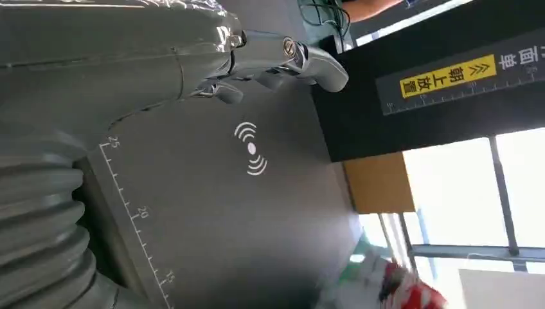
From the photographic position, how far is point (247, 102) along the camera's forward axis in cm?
31.9

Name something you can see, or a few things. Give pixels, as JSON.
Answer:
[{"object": "parcel", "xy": [398, 290]}]
